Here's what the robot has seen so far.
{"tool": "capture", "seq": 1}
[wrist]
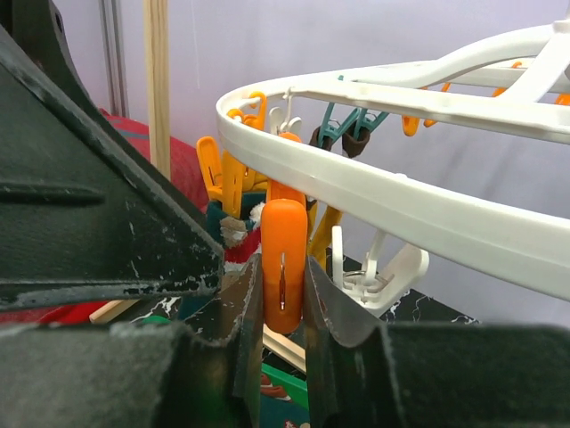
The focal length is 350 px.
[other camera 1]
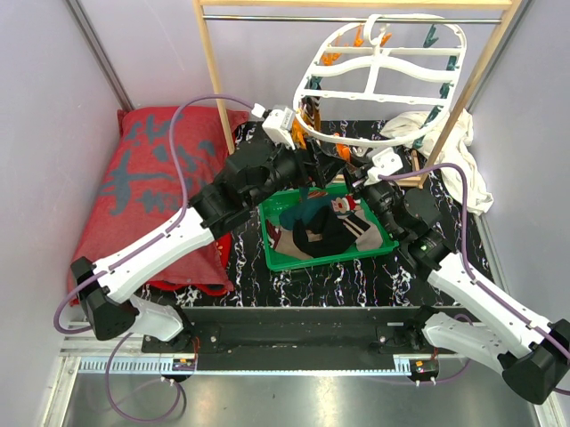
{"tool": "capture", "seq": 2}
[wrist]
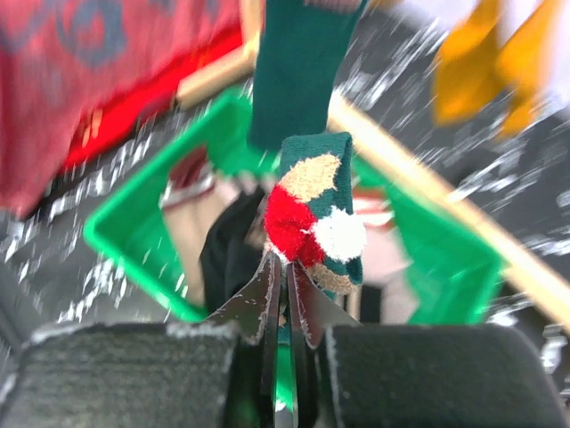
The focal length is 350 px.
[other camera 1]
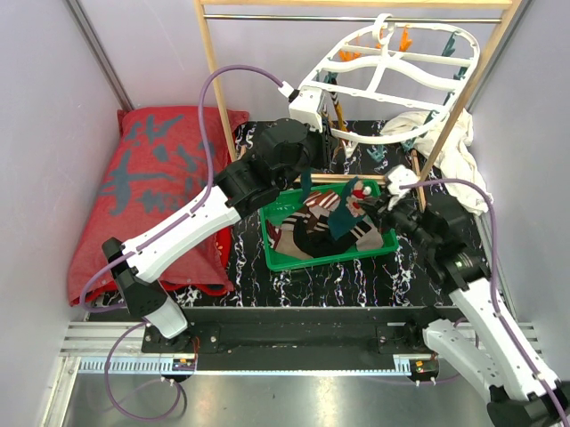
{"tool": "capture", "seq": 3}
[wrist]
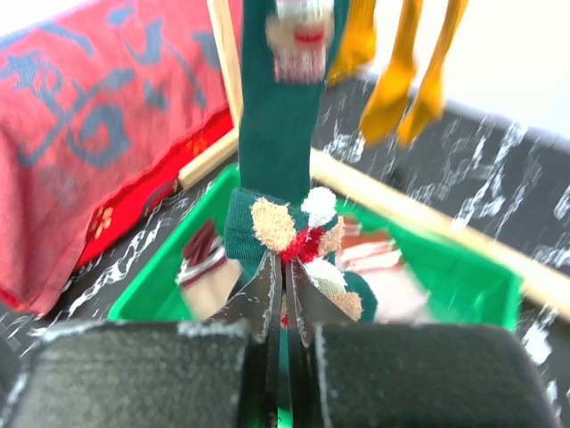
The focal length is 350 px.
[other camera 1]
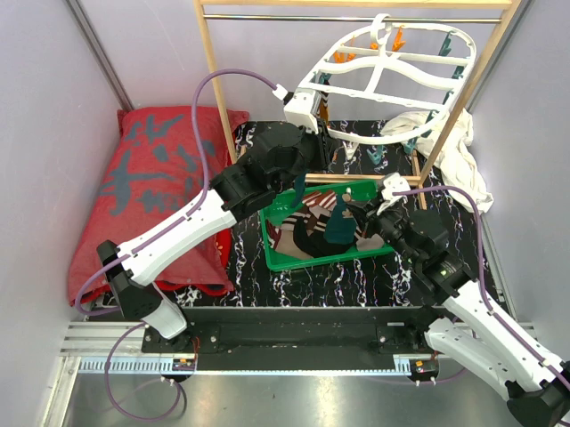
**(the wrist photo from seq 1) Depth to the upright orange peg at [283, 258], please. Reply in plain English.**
The scene depth at the upright orange peg at [283, 258] is 0.12 meters.

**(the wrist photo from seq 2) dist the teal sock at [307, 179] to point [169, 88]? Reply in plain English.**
The distance from the teal sock at [307, 179] to point [169, 88] is 0.43 meters.

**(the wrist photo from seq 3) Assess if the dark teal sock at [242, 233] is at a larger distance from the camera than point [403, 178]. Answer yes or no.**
No

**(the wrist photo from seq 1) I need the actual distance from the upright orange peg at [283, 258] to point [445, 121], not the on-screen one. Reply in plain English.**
The real-world distance between the upright orange peg at [283, 258] and point [445, 121] is approximately 0.15 meters.

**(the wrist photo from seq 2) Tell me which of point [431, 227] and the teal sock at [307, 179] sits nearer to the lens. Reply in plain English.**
Of point [431, 227] and the teal sock at [307, 179], nearest the camera position is the teal sock at [307, 179].

